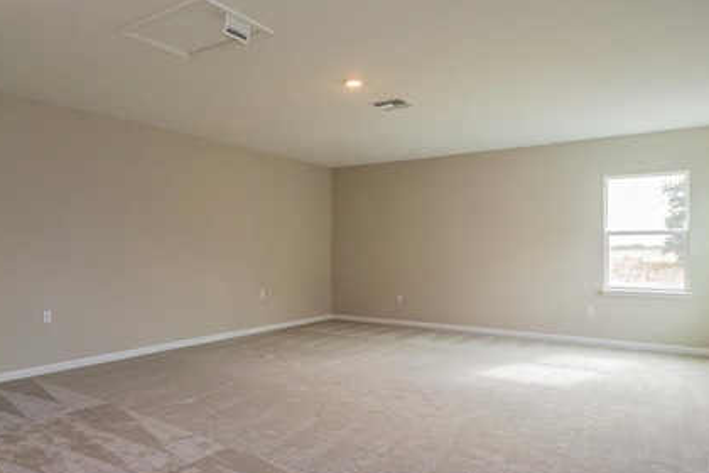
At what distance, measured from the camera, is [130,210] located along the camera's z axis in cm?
541

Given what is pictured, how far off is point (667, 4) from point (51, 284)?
5.19 m

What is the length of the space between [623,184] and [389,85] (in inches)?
148

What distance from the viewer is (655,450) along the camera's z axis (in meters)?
3.25

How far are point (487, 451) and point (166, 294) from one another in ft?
13.3

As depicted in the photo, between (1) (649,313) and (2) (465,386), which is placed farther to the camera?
(1) (649,313)

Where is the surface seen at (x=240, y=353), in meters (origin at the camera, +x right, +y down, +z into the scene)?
(-1.28, 1.32, 5.65)

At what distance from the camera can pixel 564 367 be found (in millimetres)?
5369

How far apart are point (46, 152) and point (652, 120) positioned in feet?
20.2

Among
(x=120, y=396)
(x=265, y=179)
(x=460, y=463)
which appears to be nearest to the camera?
(x=460, y=463)

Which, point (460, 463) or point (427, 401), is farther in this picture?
point (427, 401)

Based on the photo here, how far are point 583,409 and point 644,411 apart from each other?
43 centimetres

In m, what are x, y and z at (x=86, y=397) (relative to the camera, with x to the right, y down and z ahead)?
(-2.10, 1.26, 3.82)

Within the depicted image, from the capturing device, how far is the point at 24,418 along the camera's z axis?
10.9ft

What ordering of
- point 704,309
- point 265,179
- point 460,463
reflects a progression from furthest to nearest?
point 265,179 > point 704,309 > point 460,463

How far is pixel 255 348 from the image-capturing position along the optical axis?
5.96 metres

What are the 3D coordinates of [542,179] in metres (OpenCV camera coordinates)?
(2.41, -0.73, 7.06)

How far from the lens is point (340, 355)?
5.74 metres

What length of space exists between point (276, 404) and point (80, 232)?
2.74m

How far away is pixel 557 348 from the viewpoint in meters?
6.34

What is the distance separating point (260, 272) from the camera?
7.23 metres

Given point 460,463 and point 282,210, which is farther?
point 282,210

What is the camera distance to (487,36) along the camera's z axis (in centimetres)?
348
